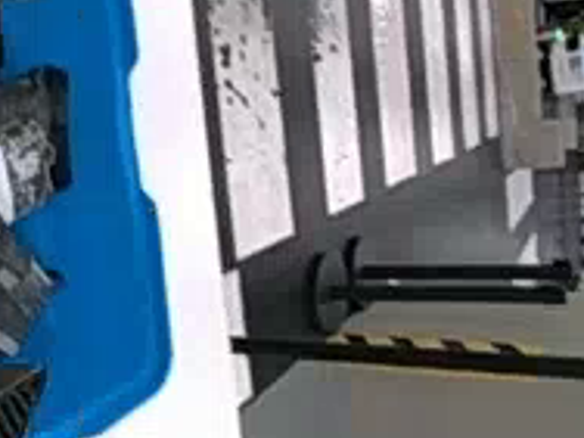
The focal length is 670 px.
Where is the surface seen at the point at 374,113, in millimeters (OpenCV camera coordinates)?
(396, -513, 3221)

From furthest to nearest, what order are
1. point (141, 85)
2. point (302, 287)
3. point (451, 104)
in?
point (451, 104)
point (302, 287)
point (141, 85)

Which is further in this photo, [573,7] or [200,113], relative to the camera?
[573,7]

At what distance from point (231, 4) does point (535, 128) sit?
5.601 meters

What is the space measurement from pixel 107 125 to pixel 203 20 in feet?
5.320

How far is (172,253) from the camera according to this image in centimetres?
55.4

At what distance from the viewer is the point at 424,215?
396.3cm

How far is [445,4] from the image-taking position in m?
4.513

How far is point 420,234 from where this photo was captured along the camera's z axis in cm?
391.0

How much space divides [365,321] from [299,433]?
0.560 metres

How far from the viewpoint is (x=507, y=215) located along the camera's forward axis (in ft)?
21.778

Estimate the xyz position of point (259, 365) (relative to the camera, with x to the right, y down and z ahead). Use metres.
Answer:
(-0.106, 0.471, 2.210)

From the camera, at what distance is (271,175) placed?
2298 millimetres

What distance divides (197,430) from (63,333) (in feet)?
0.648

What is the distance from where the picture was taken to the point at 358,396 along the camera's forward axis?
2645 millimetres

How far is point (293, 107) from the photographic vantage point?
96.34 inches

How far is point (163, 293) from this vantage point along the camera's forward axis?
42.4 centimetres

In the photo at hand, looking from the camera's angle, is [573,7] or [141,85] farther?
[573,7]

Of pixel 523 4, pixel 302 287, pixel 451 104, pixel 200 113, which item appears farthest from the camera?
pixel 523 4

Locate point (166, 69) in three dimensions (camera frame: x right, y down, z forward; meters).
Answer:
(-0.104, -0.124, 0.549)

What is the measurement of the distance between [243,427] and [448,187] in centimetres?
283.8

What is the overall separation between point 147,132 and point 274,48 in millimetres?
1866

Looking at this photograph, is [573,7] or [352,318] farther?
[573,7]
